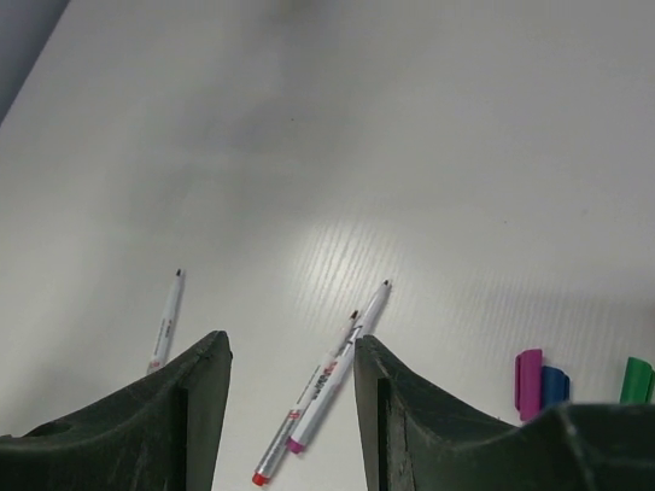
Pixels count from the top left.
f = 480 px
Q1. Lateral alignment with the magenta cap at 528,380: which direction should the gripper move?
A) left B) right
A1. B

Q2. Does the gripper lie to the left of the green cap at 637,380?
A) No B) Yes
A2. B

